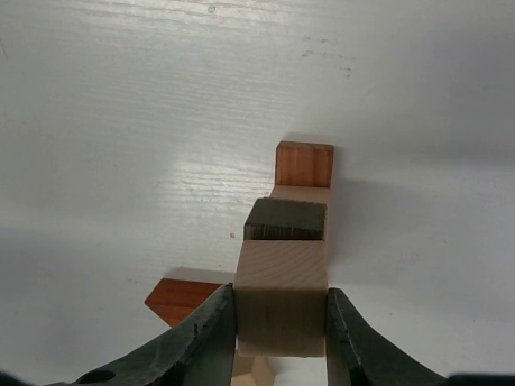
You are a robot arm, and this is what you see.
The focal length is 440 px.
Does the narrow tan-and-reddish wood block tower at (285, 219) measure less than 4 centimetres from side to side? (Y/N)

Y

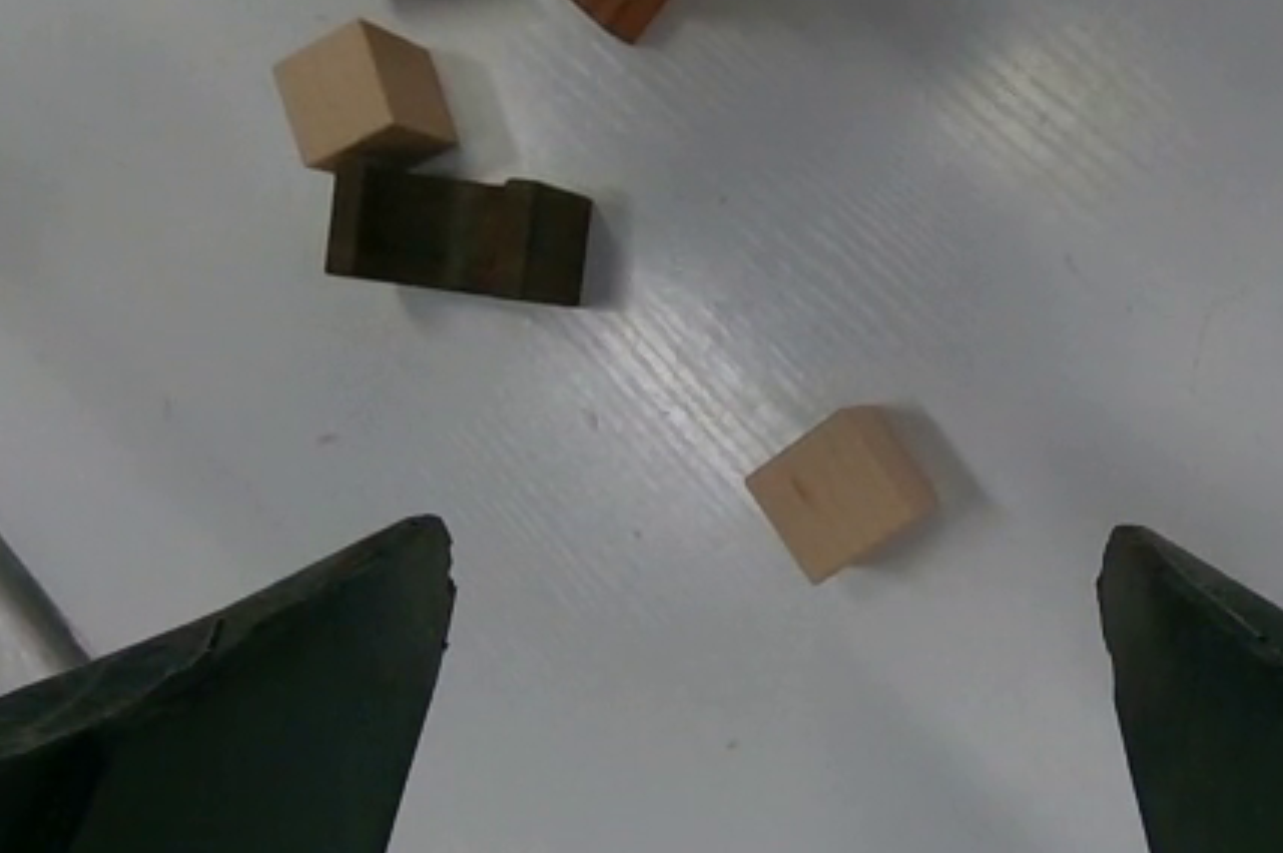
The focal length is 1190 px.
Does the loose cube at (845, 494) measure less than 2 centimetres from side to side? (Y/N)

N

